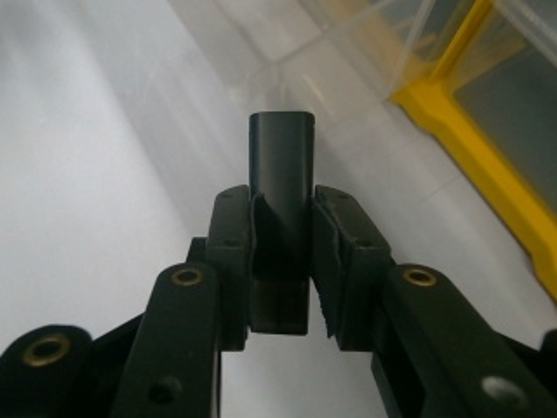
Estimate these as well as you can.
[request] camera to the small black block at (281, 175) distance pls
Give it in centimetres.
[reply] The camera is 9.2 centimetres from the small black block at (281, 175).
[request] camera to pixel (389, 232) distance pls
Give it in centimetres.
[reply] The camera is 20.7 centimetres from pixel (389, 232).
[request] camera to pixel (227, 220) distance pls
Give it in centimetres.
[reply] The camera is 8.5 centimetres from pixel (227, 220).
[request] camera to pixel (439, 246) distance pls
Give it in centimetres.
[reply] The camera is 20.5 centimetres from pixel (439, 246).
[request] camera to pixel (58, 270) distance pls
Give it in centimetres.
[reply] The camera is 20.3 centimetres from pixel (58, 270).
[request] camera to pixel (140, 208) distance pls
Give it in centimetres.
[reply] The camera is 21.3 centimetres from pixel (140, 208).
